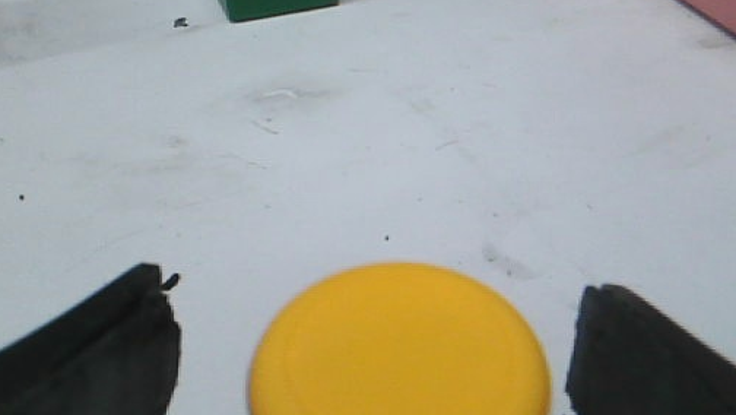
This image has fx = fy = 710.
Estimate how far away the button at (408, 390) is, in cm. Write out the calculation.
Physical span: about 4.0 cm
Opposite edges: (248, 390), (549, 390)
Span in pixels = 549 - 248 = 301 px
Depth = focal length * physical span / span in pixels = 710 * 4.0 / 301 = 9.4 cm
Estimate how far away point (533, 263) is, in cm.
20.5
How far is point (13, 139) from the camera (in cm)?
23.7
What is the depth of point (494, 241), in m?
0.211
